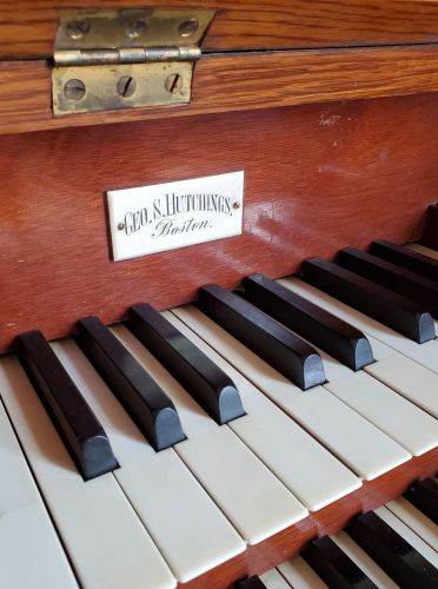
How far back from the lens is the black key at (66, 406)?
[1] 14.0 inches [2] 25.9 inches
[1]
In this picture, how far from the camera is the white key at (156, 482)?
[1] 9.1 inches [2] 6.2 inches [3] 13.3 inches
[3]
Tell me the distance between the camera and the nameplate at (174, 214).
[1] 17.0 inches [2] 28.8 inches
[1]
Estimate depth: the hinge plate.
[1] 13.0 inches [2] 30.2 inches [3] 19.8 inches [4] 46.0 inches
[1]
What's the depth of the point at (17, 199) in this frame?
[1] 5.3 inches [2] 15.2 inches [3] 25.8 inches [4] 9.0 inches
[2]
Figure out whether the point at (193, 185) or the point at (137, 73) is nearer the camera.
[1] the point at (193, 185) [2] the point at (137, 73)
[2]
